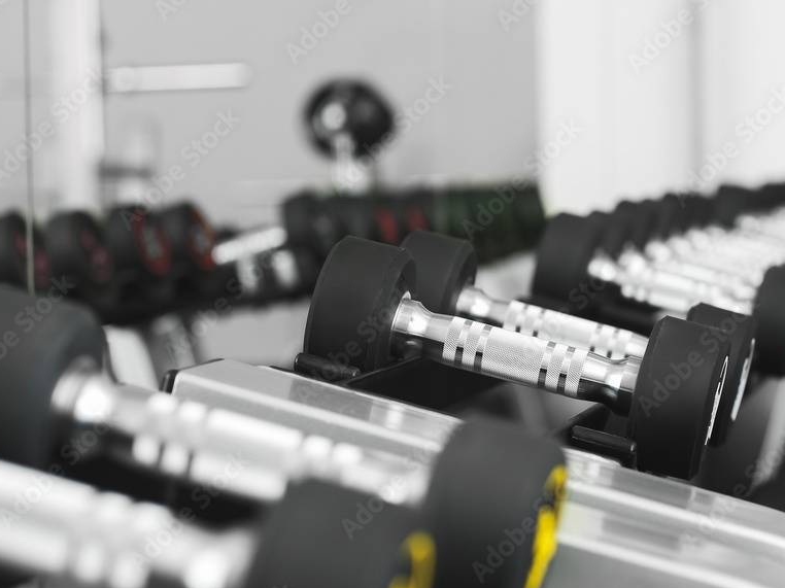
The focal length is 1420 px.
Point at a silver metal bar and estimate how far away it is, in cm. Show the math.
Position in the image: (516, 355)
Edge pixels: (393, 322), (632, 388)
Span in pixels = sqrt((632 - 393)^2 + (388 - 322)^2) = 248 px
True span ≈ 12.8 cm
Depth = focal length * true span / span in pixels = 1420 * 12.8 / 248 = 73.3 cm
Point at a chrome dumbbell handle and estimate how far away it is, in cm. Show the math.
Position in the image: (218, 442)
Edge pixels: (52, 402), (425, 488)
Span in pixels = sqrt((425 - 52)^2 + (488 - 402)^2) = 383 px
True span ≈ 15.4 cm
Depth = focal length * true span / span in pixels = 1420 * 15.4 / 383 = 57.1 cm
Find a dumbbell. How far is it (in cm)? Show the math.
Position in the image: (625, 385)
Edge pixels: (316, 292), (715, 413)
Span in pixels = sqrt((715 - 316)^2 + (413 - 292)^2) = 417 px
True span ≈ 21.2 cm
Depth = focal length * true span / span in pixels = 1420 * 21.2 / 417 = 72.2 cm
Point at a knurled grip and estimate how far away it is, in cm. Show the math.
Position in the image: (513, 356)
Edge pixels: (445, 338), (580, 374)
Span in pixels = sqrt((580 - 445)^2 + (374 - 338)^2) = 140 px
True span ≈ 7.2 cm
Depth = focal length * true span / span in pixels = 1420 * 7.2 / 140 = 73.0 cm
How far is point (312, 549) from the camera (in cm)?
45.8
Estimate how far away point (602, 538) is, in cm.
57.4
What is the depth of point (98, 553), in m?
0.495
